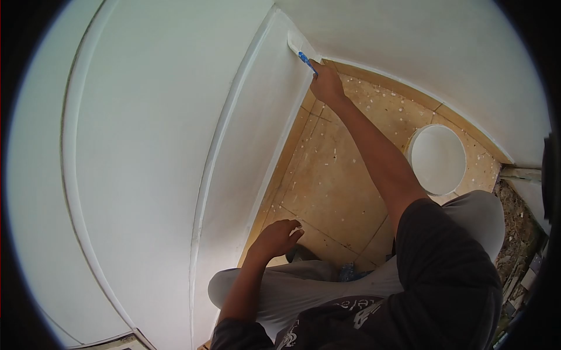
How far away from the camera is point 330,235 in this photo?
670 mm

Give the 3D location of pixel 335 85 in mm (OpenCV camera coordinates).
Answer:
(122, -209, 353)

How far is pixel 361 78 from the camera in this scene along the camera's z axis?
553 millimetres

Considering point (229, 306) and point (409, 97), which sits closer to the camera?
point (229, 306)

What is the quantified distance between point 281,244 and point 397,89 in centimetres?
63.6

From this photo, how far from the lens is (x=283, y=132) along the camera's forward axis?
0.615 m

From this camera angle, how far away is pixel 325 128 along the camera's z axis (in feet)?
2.099

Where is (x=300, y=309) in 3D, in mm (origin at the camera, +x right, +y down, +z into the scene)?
(43, 307, 337)

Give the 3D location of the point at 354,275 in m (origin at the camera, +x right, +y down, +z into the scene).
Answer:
(0.265, 0.351, 0.543)

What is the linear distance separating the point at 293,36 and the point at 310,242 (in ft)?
2.428

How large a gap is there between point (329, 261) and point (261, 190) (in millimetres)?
402

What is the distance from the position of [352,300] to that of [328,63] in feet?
2.341

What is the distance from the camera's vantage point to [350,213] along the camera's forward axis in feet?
2.052

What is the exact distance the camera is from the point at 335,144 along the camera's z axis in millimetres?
632

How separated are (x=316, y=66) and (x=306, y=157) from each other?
377 mm

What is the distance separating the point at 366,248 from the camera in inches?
23.71

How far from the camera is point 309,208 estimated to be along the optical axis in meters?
0.705

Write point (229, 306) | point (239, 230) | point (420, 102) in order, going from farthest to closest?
point (239, 230) > point (420, 102) > point (229, 306)

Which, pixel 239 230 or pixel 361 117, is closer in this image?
pixel 361 117

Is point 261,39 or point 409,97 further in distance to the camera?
point 409,97

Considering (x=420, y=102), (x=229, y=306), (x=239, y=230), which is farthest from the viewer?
(x=239, y=230)

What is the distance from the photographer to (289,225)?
1.351 feet

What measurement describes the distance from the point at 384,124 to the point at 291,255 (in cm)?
62.9
